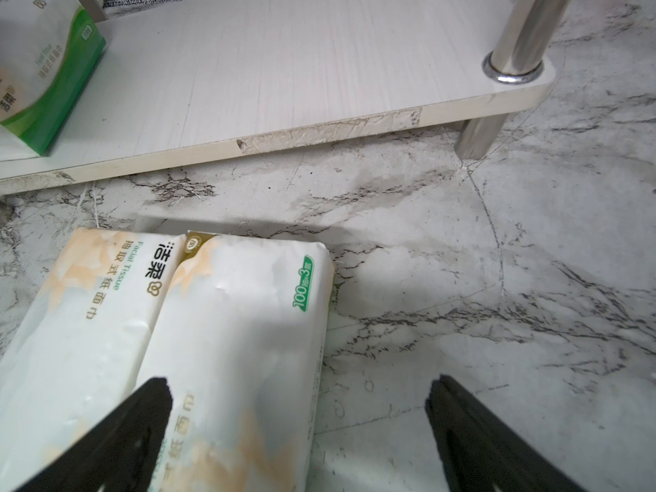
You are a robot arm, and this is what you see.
Which one's nearer, the outer white pack located at x=240, y=331 or the spot at x=471, y=17?
=> the outer white pack located at x=240, y=331
Assess if the spot at x=62, y=431 is at a larger distance from the camera than the spot at x=427, y=75. (yes/no)
=> no
Quick one: depth of the marble table located at x=513, y=298?
=> 18.7 cm
In this picture, how far from the camera is the spot at x=80, y=377?
=> 13.1 cm
From where this photo was taken, how far away is the spot at x=575, y=243?
=> 19.8 cm
is the spot at x=88, y=322 closer than 6.5 cm to the camera
(yes/no)
=> no
Could you estimate how far the spot at x=207, y=308 is from the camera?
=> 13.8 cm
How far is the spot at x=427, y=75 located from the marble table located at x=513, y=298?
=> 14.2 cm
